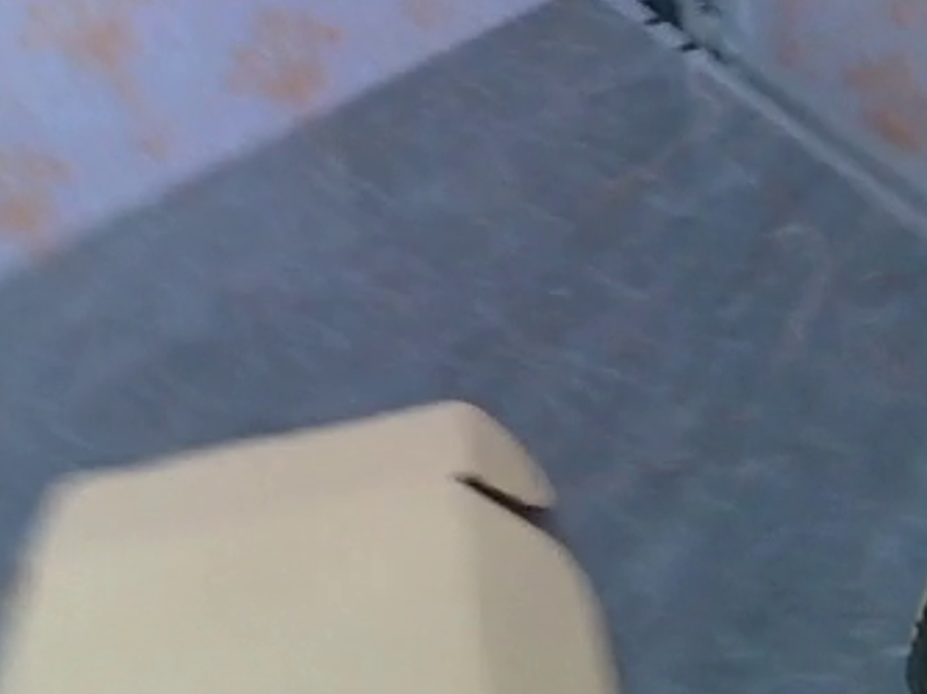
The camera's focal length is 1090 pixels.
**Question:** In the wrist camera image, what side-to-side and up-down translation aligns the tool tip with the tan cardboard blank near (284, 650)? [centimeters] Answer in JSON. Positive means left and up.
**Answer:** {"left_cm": 2.5, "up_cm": -17.1}

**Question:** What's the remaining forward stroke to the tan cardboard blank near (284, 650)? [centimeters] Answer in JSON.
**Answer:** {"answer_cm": 14.5}

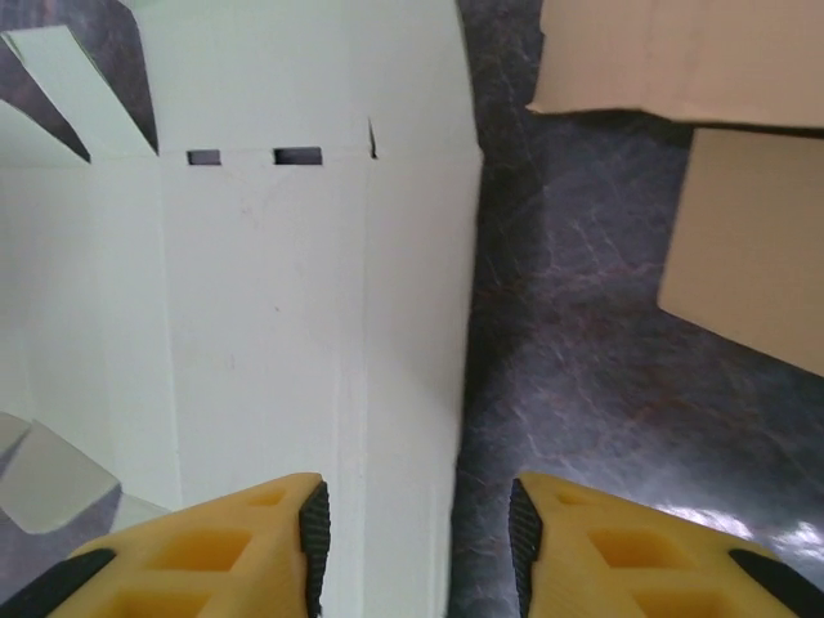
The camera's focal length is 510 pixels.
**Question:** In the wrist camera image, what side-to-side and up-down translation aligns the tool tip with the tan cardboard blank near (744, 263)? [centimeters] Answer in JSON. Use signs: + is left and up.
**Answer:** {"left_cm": -5.8, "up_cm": 4.0}

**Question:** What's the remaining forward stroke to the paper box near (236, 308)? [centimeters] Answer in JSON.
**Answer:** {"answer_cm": 8.5}

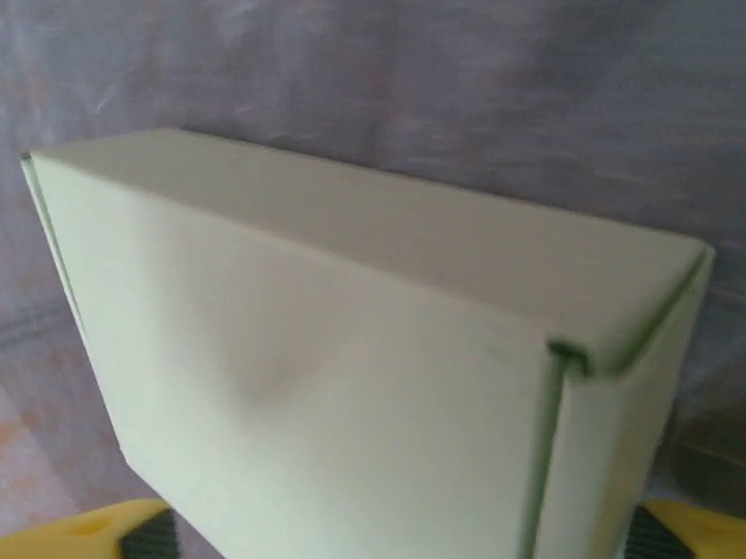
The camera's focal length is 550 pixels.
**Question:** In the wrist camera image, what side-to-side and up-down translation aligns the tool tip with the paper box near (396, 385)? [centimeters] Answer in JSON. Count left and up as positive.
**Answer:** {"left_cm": 0.1, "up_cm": 3.3}

